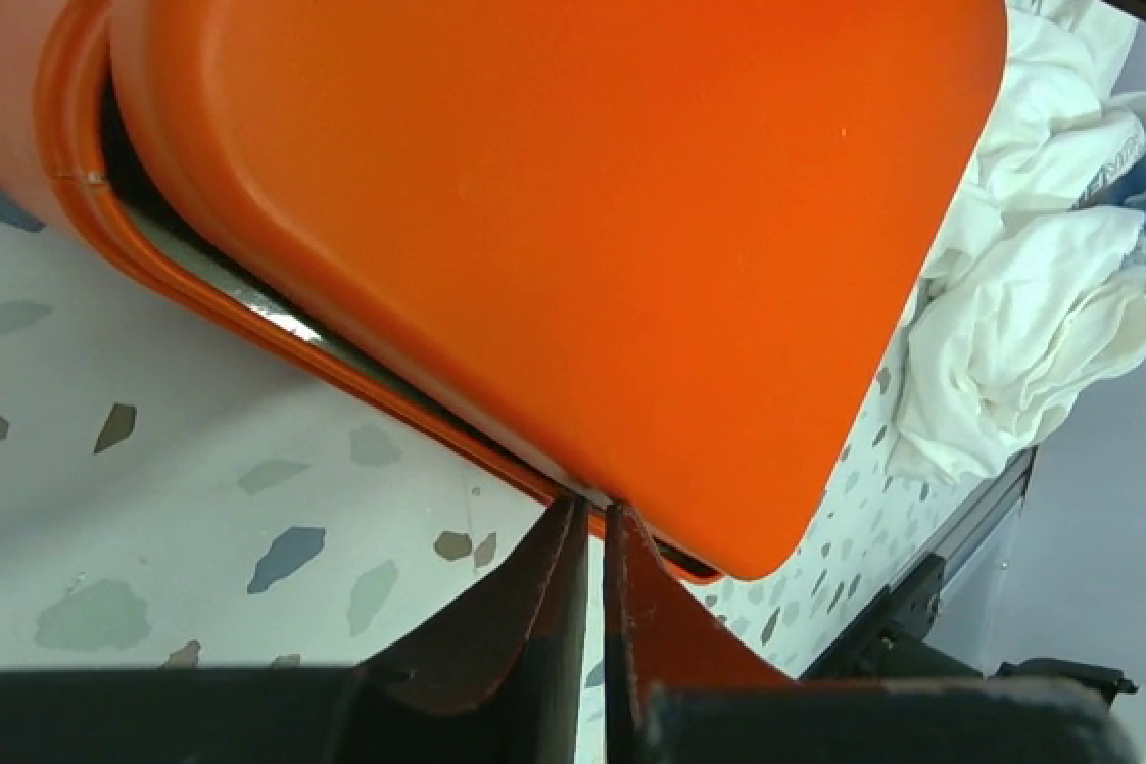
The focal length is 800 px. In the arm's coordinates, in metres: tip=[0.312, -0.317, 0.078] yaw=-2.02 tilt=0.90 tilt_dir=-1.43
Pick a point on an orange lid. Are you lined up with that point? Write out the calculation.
Orange lid: pixel (607, 156)
Going straight down, the gripper lands at: (398, 409)
Offset right in the picture ≈ 0.005 m
Offset up in the picture ≈ 0.064 m
Picture right, in the arm's axes = (cos(yaw), sin(yaw)) = (cos(-2.02), sin(-2.02)) = (-0.434, -0.901)
Picture up, in the arm's axes = (-sin(yaw), cos(yaw)) = (0.901, -0.434)
Move = offset right × picture right + offset up × picture up = 0.005 × (-0.434, -0.901) + 0.064 × (0.901, -0.434) = (0.055, -0.032) m
Goal = tip + move = (0.312, -0.317) + (0.055, -0.032) = (0.367, -0.349) m
Length of the move = √(0.055² + (-0.032)²) = 0.064 m
Lined up (within 0.02 m)? 0.064 ≥ 0.02, so no
